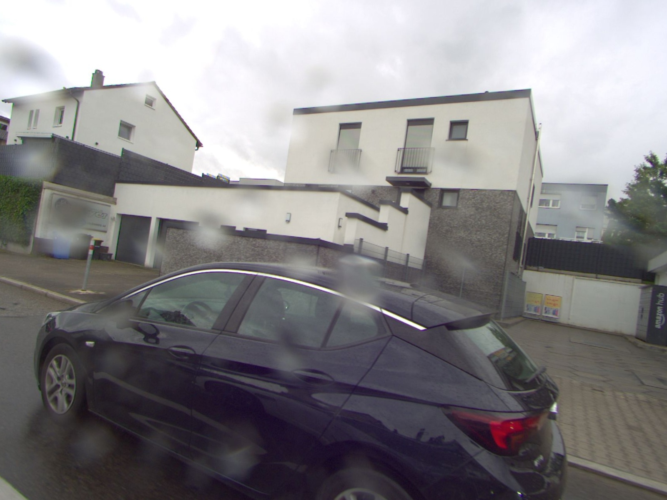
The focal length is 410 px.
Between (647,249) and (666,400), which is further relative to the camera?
(647,249)

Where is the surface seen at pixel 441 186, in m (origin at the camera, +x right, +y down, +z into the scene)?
(4.29, -2.45, 16.69)

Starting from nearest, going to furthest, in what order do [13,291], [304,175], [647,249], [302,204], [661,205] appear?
[13,291] < [302,204] < [304,175] < [661,205] < [647,249]

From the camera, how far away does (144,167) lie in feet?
66.5

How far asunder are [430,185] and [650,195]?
13544mm

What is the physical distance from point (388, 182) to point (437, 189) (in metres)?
2.13

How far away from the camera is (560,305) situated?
20.5 metres

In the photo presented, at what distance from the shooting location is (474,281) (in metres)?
15.6

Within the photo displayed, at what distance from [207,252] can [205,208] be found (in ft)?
16.5

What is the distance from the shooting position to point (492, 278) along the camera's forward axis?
15.4 metres

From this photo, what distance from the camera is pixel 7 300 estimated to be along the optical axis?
299 inches

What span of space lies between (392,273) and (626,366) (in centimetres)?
654

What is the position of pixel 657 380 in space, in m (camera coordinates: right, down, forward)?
(6.33, 2.46, 8.23)

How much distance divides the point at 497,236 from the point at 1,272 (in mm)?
15842

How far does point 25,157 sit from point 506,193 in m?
20.4

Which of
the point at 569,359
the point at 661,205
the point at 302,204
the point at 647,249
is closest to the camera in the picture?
the point at 569,359

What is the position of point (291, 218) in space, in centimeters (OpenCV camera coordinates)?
(-143, -104, 1387)

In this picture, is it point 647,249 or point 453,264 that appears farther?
point 647,249

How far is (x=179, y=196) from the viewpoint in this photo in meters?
16.8

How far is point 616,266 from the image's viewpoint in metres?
20.0

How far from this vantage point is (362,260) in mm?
11739

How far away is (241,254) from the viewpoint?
10851 mm

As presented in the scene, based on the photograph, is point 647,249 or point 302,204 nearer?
point 302,204
